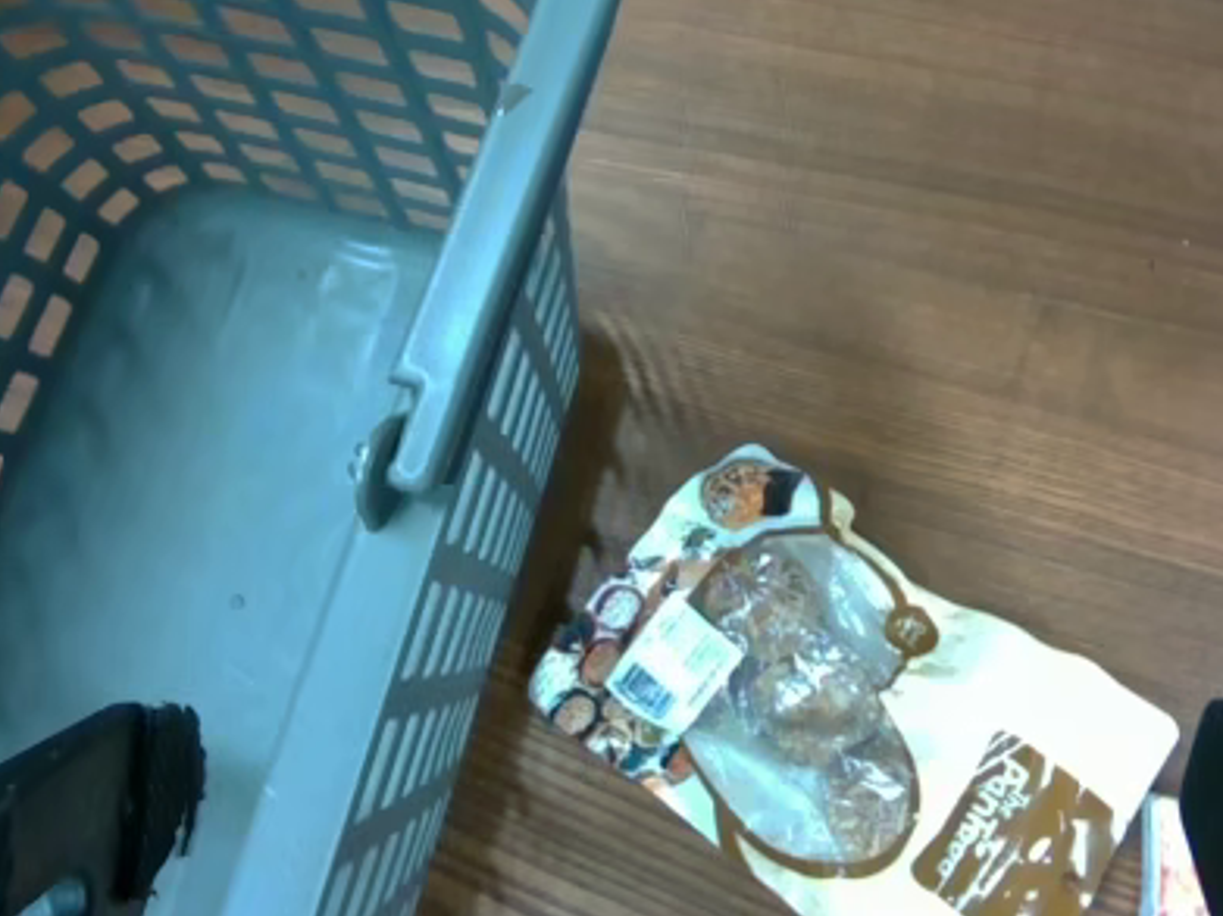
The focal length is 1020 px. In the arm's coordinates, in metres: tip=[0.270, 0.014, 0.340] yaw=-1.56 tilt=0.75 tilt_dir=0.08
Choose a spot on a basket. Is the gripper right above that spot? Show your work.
Basket: at (132, 98)
Going straight down, the gripper lands at: (723, 717)
Offset right in the picture ≈ -0.241 m
Offset up in the picture ≈ 0.241 m
Picture right, in the arm's axes = (cos(yaw), sin(yaw)) = (cos(-1.56), sin(-1.56)) = (0.011, -1.000)
Picture up, in the arm's axes = (-sin(yaw), cos(yaw)) = (1.000, 0.011)
Move = offset right × picture right + offset up × picture up = -0.241 × (0.011, -1.000) + 0.241 × (1.000, 0.011) = (0.238, 0.244) m
Target = tip + move = (0.270, 0.014) + (0.238, 0.244) = (0.508, 0.258) m
Distance to move = √(0.238² + 0.244²) = 0.341 m
Lined up (within 0.02 m)? 0.341 ≥ 0.02, so no
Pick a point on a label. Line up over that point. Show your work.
Label: at (674, 667)
Going straight down, the gripper lands at: (723, 717)
Offset right in the picture ≈ -0.021 m
Offset up in the picture ≈ 0.019 m
Picture right, in the arm's axes = (cos(yaw), sin(yaw)) = (cos(-1.56), sin(-1.56)) = (0.011, -1.000)
Picture up, in the arm's axes = (-sin(yaw), cos(yaw)) = (1.000, 0.011)
Move = offset right × picture right + offset up × picture up = -0.021 × (0.011, -1.000) + 0.019 × (1.000, 0.011) = (0.019, 0.021) m
Target = tip + move = (0.270, 0.014) + (0.019, 0.021) = (0.289, 0.035) m
Distance to move = √(0.019² + 0.021²) = 0.028 m
Lined up before moving (within 0.02 m)? 0.028 ≥ 0.02, so no
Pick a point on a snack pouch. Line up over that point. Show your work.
Snack pouch: at (911, 758)
Going straight down, the gripper lands at: (723, 717)
Offset right in the picture ≈ 0.074 m
Offset up in the picture ≈ -0.015 m
Picture right, in the arm's axes = (cos(yaw), sin(yaw)) = (cos(-1.56), sin(-1.56)) = (0.011, -1.000)
Picture up, in the arm's axes = (-sin(yaw), cos(yaw)) = (1.000, 0.011)
Move = offset right × picture right + offset up × picture up = 0.074 × (0.011, -1.000) + (-0.015) × (1.000, 0.011) = (-0.014, -0.074) m
Target = tip + move = (0.270, 0.014) + (-0.014, -0.074) = (0.256, -0.060) m
Distance to move = √((-0.014)² + (-0.074)²) = 0.075 m
Lined up before moving (within 0.02 m)? 0.075 ≥ 0.02, so no
